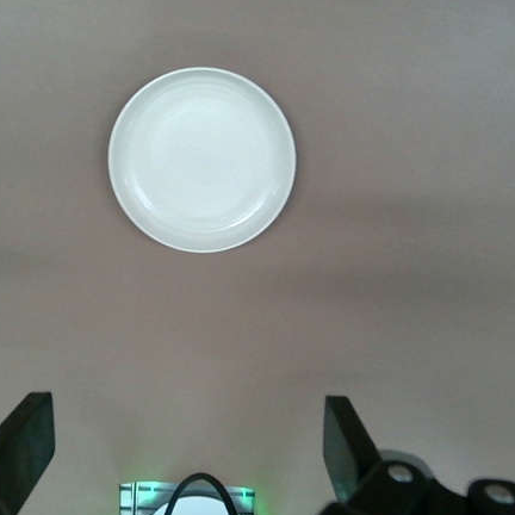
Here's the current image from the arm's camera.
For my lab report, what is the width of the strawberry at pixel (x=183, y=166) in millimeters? strawberry not visible
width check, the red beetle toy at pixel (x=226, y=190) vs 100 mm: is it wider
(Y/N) not found
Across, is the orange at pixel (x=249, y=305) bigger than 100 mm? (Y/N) not in view
Teleop here, how wide is the beige plate at pixel (x=203, y=159) so I can set the jaws in millimeters? approx. 200 mm
